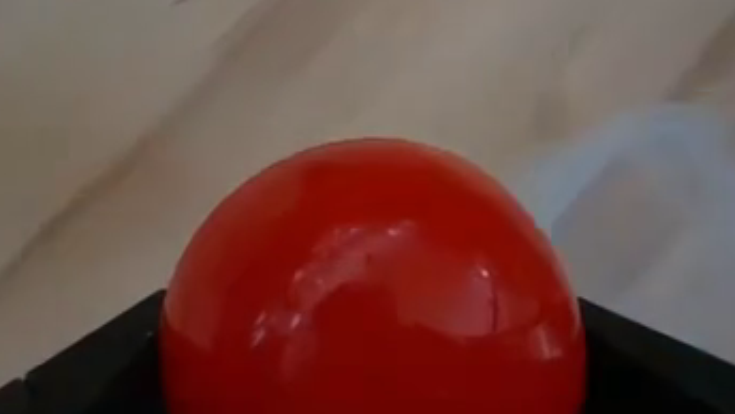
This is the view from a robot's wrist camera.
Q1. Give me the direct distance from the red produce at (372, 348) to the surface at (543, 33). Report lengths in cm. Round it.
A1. roughly 22 cm

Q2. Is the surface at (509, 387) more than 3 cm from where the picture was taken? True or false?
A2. True

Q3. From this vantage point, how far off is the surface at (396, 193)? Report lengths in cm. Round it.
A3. It's 8 cm away.

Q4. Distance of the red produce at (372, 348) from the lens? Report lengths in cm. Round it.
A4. Roughly 7 cm from the viewpoint.

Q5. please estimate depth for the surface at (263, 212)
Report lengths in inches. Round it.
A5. Maybe 3 in.

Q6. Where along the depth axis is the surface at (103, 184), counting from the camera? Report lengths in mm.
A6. Close to 200 mm.

